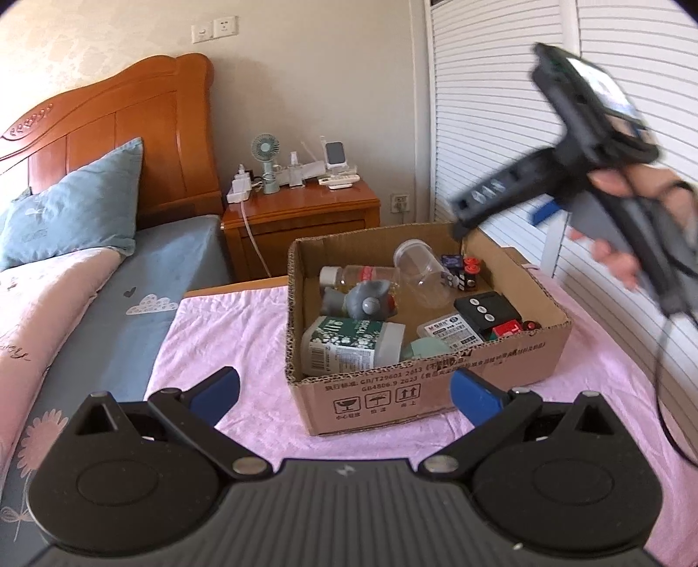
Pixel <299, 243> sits 422mm from the camera.
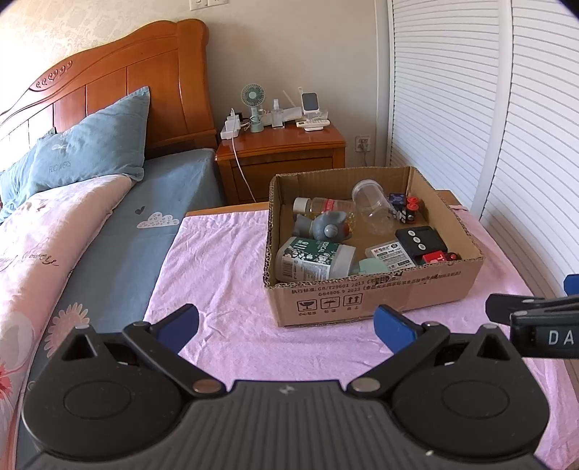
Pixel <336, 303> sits 276mm from the camera.
